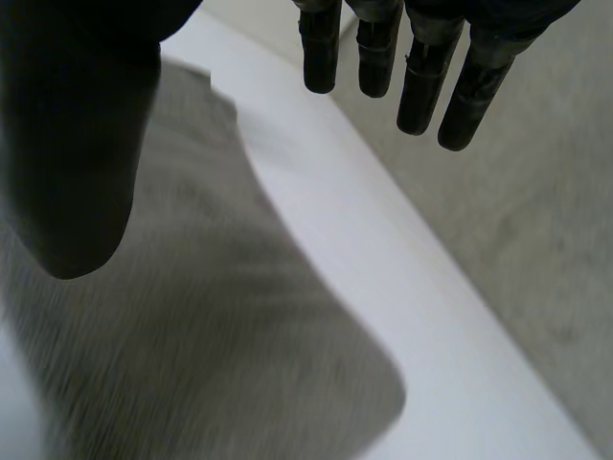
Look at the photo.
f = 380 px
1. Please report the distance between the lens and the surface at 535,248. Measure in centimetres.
From the viewpoint of this photo, the surface at 535,248 is 61.4 cm away.
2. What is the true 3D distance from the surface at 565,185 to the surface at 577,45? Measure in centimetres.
The actual distance between the surface at 565,185 and the surface at 577,45 is close to 22.7 cm.
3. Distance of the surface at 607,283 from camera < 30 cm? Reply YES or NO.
NO
